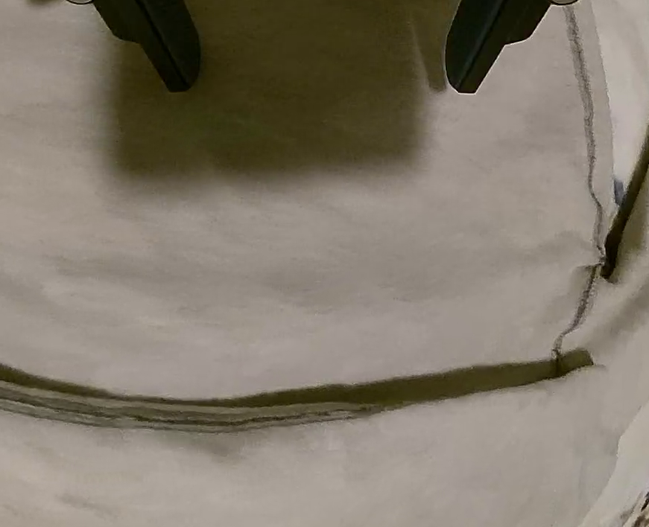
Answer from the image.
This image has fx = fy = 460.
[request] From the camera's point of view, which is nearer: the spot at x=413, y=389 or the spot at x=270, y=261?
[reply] the spot at x=270, y=261
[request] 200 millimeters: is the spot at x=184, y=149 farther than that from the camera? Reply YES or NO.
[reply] NO
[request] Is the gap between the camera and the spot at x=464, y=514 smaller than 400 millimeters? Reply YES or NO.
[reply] YES
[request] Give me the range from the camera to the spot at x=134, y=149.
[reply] 114 millimeters
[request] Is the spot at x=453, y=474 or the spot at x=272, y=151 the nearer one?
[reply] the spot at x=272, y=151
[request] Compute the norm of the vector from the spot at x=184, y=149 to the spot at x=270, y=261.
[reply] 40 millimeters
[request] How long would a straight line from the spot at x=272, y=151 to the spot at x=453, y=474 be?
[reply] 128 millimeters
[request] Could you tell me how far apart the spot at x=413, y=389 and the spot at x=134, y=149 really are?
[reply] 120 millimeters
